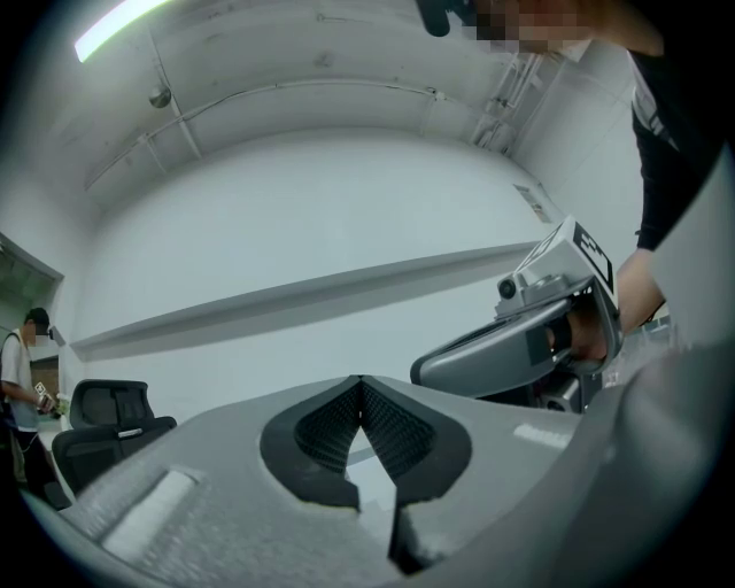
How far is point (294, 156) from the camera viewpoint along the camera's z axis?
1076 millimetres

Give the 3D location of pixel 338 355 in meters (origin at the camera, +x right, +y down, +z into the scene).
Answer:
(-0.121, 0.305, 0.782)

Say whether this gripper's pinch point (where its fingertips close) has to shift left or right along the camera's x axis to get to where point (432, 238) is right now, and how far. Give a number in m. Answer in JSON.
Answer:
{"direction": "right", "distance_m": 0.375}

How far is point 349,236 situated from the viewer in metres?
0.85

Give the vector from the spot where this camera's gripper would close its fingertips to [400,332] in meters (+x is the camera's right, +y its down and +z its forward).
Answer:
(0.174, 0.158, 0.739)

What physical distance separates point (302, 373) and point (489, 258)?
140.1 centimetres

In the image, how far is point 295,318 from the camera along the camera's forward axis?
824mm

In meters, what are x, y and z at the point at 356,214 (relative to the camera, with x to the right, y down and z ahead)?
(-0.041, -0.422, 0.911)

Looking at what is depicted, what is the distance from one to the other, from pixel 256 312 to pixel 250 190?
79.7cm

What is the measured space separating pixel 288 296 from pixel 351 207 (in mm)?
601

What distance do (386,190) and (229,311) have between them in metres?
1.17

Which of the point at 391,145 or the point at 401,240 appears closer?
the point at 401,240

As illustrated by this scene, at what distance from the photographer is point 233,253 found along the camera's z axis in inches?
29.67

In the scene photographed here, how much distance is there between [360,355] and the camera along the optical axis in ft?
2.59

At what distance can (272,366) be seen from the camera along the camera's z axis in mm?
728

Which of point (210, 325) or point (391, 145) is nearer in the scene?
point (210, 325)

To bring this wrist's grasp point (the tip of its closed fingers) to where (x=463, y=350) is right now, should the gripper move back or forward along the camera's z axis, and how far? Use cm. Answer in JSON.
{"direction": "back", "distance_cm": 2.9}

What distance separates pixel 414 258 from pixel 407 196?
474 mm

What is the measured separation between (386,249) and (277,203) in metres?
0.69

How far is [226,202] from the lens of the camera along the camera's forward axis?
34.10 inches

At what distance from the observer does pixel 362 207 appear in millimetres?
935

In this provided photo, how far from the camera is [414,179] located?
110.3 centimetres

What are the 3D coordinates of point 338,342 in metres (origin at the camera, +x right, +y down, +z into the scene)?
(-0.123, 0.250, 0.804)

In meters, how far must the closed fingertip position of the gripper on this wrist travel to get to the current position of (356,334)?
0.73
